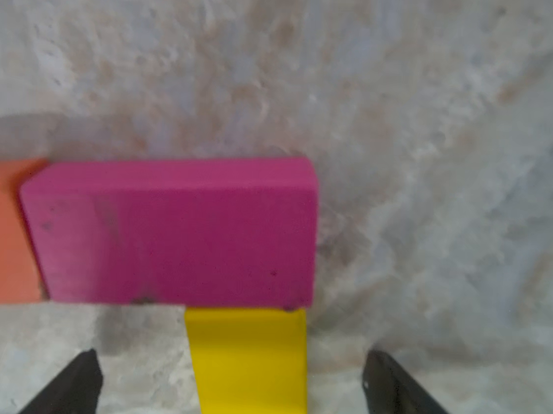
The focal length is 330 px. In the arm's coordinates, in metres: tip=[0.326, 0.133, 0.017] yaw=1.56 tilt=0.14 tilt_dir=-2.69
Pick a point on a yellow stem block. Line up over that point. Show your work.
Yellow stem block: pixel (250, 388)
Going straight down, the gripper lands at: (241, 371)
Offset right in the picture ≈ 0.003 m
Offset up in the picture ≈ -0.002 m
Picture right, in the arm's axes = (cos(yaw), sin(yaw)) = (cos(1.56), sin(1.56)) = (0.011, 1.000)
Picture up, in the arm's axes = (-sin(yaw), cos(yaw)) = (-1.000, 0.011)
Move = offset right × picture right + offset up × picture up = 0.003 × (0.011, 1.000) + (-0.002) × (-1.000, 0.011) = (0.002, 0.003) m
Goal = tip + move = (0.326, 0.133) + (0.002, 0.003) = (0.328, 0.136) m
Distance to move = √(0.002² + 0.003²) = 0.004 m
Lined up to begin with (within 0.02 m)? 0.004 < 0.02, so yes
